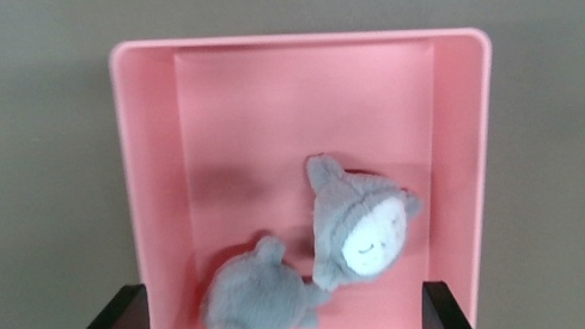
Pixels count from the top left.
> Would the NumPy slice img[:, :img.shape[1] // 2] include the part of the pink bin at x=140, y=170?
yes
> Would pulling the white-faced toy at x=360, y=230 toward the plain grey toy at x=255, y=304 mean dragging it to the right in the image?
no
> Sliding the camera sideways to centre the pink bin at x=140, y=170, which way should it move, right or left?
left
